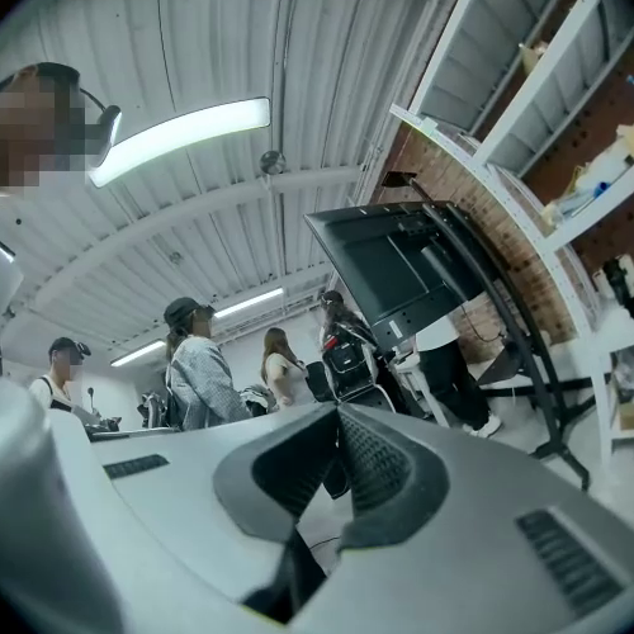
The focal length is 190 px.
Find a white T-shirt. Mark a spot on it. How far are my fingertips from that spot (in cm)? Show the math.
Where the fingertips would meet: at (324, 402), depth: about 10.7 cm
White T-shirt: at (438, 335), depth: about 125.9 cm
Forward = object depth - fingertip depth = 125.9 - 10.7 = 115.2 cm
Right of the fingertips: about 72.6 cm
Down from the fingertips: about 10.5 cm
Distance = sqrt(forward^2 + right^2 + down^2) = sqrt(115.2^2 + 72.6^2 + 10.5^2) = 136.6 cm
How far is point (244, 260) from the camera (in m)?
2.654
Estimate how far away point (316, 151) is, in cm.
162.0
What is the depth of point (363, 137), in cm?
163.3
